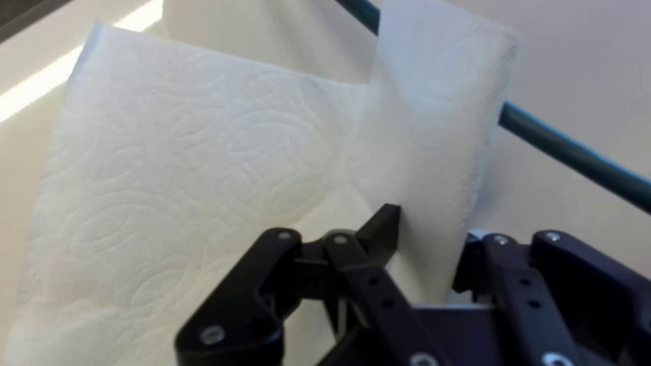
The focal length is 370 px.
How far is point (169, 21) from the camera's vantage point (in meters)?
0.179

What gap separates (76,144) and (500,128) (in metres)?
0.213

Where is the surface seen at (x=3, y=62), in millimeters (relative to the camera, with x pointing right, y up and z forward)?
(-143, 54, 164)

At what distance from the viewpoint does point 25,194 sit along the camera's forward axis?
0.537 feet

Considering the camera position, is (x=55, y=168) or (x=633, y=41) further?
(x=633, y=41)

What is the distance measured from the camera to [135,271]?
168 millimetres

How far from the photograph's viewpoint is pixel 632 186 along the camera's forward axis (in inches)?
4.56

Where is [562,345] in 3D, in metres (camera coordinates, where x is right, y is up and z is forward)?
(0.046, -0.032, 0.073)

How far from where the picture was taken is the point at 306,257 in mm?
125

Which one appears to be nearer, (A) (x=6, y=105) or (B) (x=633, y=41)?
(A) (x=6, y=105)

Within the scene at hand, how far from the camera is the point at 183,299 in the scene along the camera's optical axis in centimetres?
17.3

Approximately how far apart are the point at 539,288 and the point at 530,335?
1.9 cm

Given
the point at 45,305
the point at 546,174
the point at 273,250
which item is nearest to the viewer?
the point at 273,250

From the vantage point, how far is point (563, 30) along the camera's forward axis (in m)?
0.218

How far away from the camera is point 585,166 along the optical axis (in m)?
0.122

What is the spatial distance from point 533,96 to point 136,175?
213mm

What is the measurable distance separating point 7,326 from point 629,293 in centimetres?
22.7

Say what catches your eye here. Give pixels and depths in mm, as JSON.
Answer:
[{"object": "white paper sheet", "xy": [193, 152], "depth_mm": 176}]
